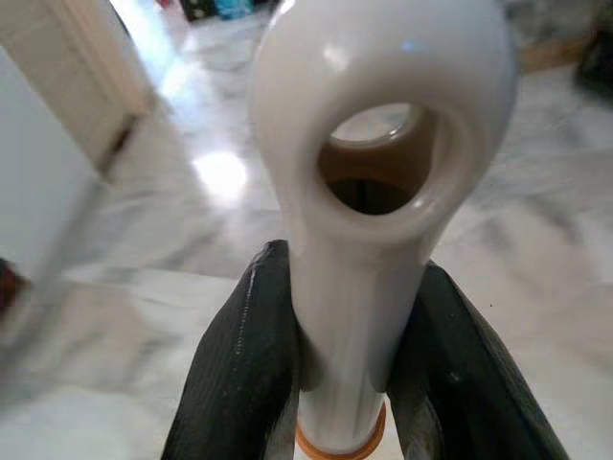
**Tell me if the pale broom handle at (355,317) is nearer to the camera than 3 cm. Answer yes or no.**
No.

**How far from the camera would you say pixel (15,410) is?**
Approximately 91.8 cm.

**Do you think pixel (583,256) or pixel (440,227) is closer to the camera?**
The nearer one is pixel (440,227).

**Check the photo: how much farther is pixel (563,319) than pixel (335,378)?**
Roughly 77.6 cm.

